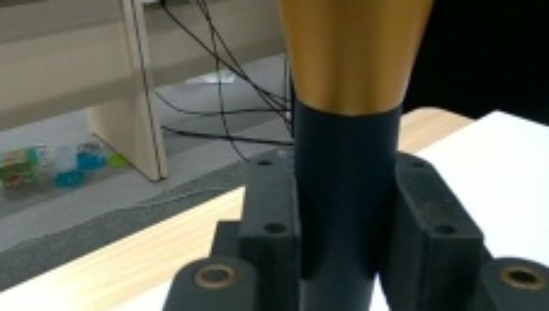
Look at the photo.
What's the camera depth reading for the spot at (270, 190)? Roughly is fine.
Looks like 0.09 meters.
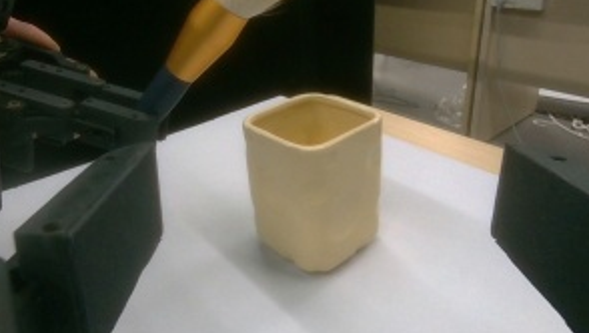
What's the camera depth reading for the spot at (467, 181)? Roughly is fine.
Looks like 0.43 meters.
